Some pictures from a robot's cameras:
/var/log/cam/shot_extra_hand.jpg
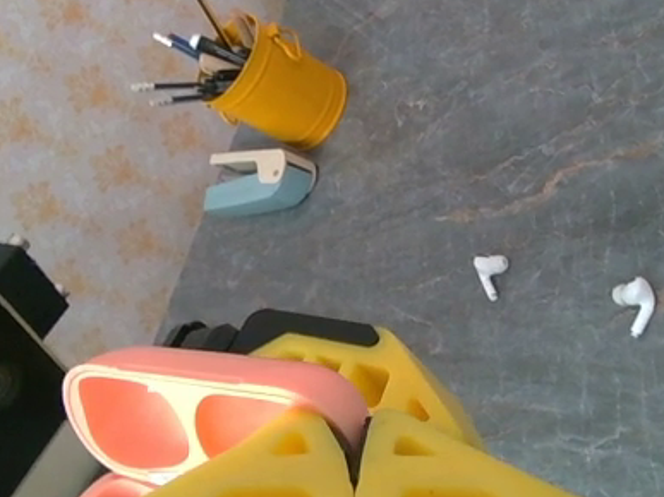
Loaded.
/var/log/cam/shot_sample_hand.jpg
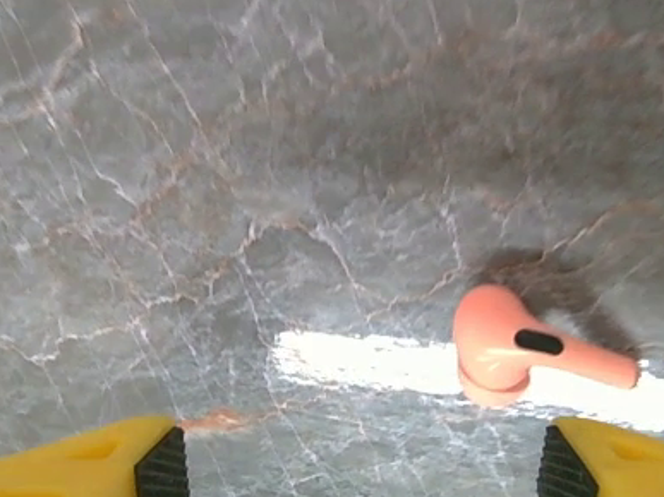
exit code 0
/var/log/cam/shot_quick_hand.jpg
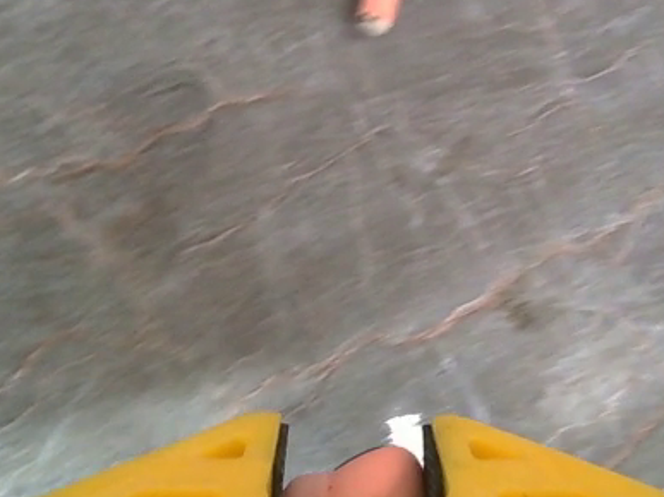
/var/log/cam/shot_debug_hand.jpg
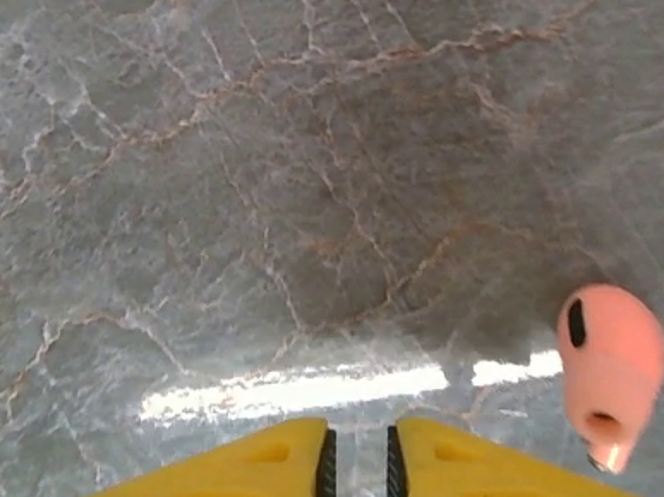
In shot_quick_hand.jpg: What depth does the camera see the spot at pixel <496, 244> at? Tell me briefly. Looks like 0.138 m.
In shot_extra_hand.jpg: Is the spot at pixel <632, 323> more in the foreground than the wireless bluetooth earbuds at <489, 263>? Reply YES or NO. YES.
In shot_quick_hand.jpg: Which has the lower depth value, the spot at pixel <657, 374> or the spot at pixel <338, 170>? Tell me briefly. The spot at pixel <338, 170>, I think.
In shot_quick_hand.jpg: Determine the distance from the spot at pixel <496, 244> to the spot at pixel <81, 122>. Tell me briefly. About 0.082 m, straight-line.
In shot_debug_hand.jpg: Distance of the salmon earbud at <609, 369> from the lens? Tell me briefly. Roughly 0.092 m from the viewpoint.
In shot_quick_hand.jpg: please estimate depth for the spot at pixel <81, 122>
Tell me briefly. 0.111 m.
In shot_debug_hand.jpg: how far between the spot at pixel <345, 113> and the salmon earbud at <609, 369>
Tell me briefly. Around 0.052 m.
